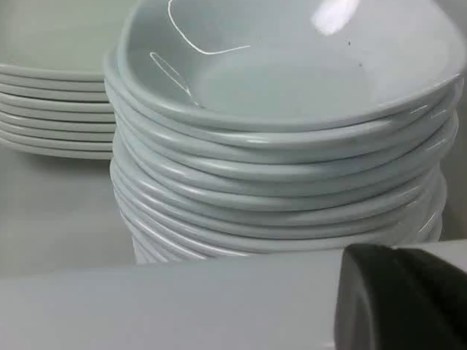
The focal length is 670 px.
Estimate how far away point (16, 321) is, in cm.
13.0
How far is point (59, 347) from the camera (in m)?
0.123
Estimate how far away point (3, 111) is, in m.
0.377
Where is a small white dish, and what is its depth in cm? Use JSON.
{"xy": [313, 47], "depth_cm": 28.0}
